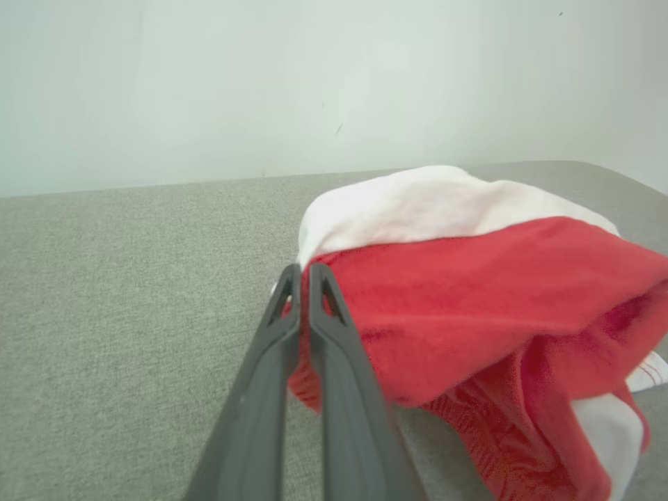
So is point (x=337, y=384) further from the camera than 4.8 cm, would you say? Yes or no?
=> yes
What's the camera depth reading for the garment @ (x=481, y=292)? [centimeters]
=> About 11.8 cm.
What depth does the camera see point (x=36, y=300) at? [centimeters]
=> 16.5 cm from the camera.
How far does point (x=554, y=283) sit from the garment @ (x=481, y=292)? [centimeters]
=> ~2.7 cm
